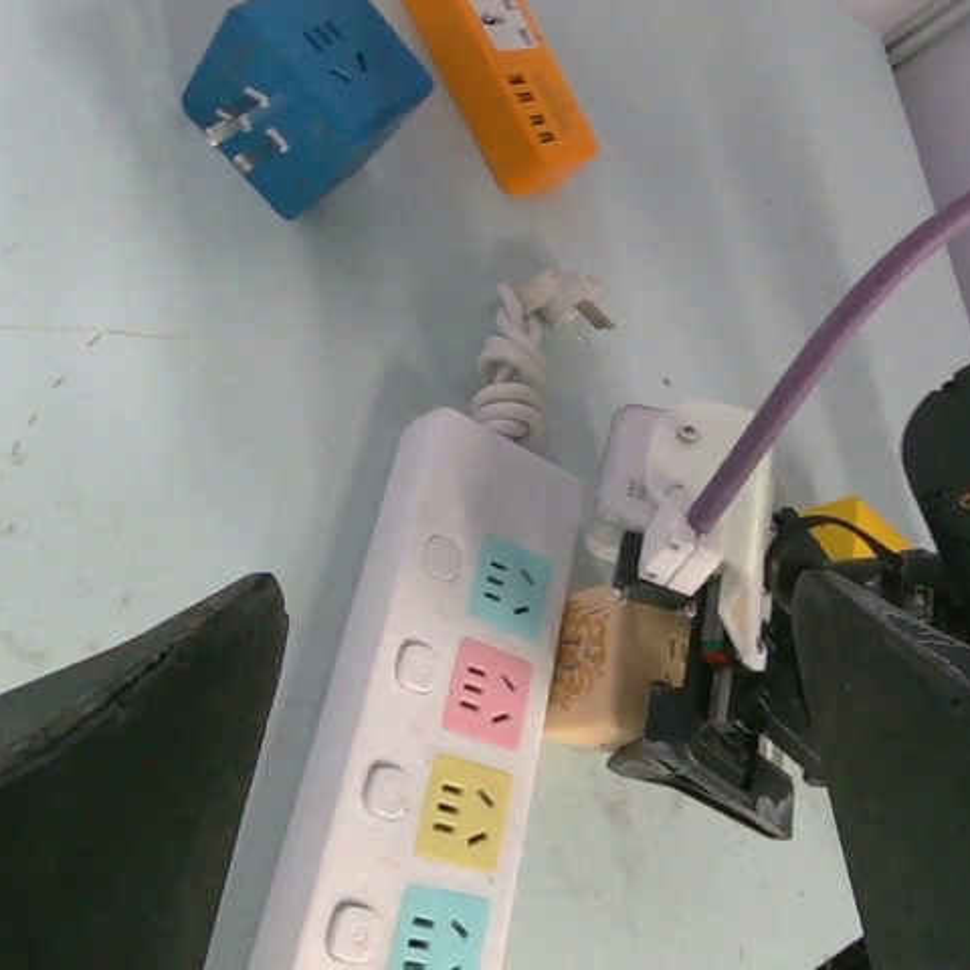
**If the camera photo were rotated 180 degrees, which side of the beige cube plug at pixel (619, 637) would the blue cube at pixel (310, 81) appear on: right or left?**
right

**Which direction, left or right from the camera's perspective, does the blue cube at pixel (310, 81) travel if someone pushes it directly away from the beige cube plug at pixel (619, 637)?**
left

